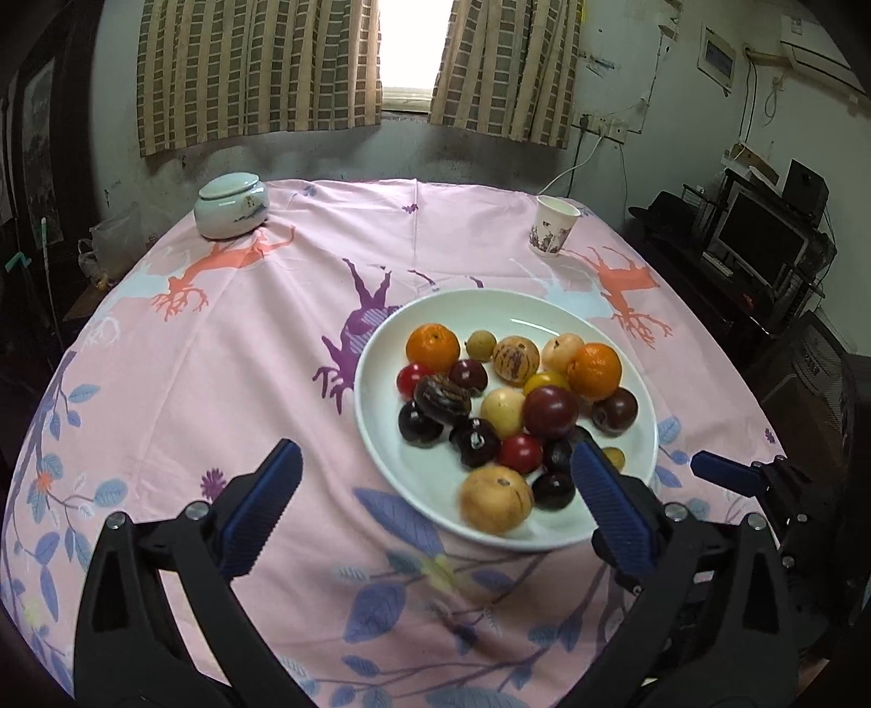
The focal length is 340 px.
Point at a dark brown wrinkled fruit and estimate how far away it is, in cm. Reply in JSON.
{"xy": [442, 402], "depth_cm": 21.1}
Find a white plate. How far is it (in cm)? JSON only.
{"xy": [428, 477], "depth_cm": 21.6}
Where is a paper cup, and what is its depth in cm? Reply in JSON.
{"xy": [554, 217], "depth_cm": 44.0}
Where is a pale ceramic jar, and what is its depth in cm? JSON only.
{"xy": [231, 207], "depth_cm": 41.4}
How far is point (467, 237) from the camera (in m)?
0.503
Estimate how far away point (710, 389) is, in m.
0.303
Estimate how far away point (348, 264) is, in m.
0.393
